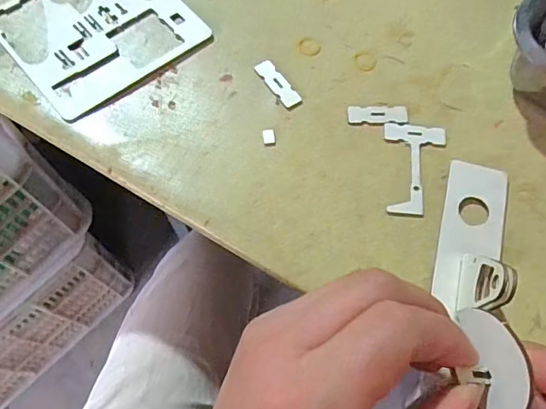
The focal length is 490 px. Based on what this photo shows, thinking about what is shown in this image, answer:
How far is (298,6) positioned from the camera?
455mm

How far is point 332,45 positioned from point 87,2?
0.221 m

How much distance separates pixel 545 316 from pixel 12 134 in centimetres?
58.5

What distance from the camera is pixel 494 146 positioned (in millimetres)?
395

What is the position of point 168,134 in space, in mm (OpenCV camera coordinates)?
(-83, -56, 398)

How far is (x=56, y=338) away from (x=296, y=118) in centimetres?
81.5

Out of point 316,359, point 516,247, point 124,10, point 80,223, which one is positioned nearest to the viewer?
point 316,359

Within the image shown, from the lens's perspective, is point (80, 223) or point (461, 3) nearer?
point (461, 3)

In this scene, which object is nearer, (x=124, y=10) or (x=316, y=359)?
(x=316, y=359)

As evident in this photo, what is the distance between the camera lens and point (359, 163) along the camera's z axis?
38.8cm

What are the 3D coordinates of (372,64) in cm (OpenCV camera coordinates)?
(8.7, -12.2, 42.6)

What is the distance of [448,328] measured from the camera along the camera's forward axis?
17.6 cm

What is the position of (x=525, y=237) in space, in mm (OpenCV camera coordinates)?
(189, 25, 363)

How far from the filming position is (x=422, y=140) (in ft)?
1.295

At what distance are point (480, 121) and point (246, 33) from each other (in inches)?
8.45

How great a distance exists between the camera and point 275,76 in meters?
0.418

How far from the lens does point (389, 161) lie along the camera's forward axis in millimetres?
388

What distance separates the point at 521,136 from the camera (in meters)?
0.398

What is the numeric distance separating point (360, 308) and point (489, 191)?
244 millimetres

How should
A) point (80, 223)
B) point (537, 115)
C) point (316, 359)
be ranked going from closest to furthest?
point (316, 359)
point (537, 115)
point (80, 223)

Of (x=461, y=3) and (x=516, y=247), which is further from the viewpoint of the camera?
(x=461, y=3)

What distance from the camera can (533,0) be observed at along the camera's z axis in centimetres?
36.5

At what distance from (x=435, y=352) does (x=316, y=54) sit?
1.047 ft
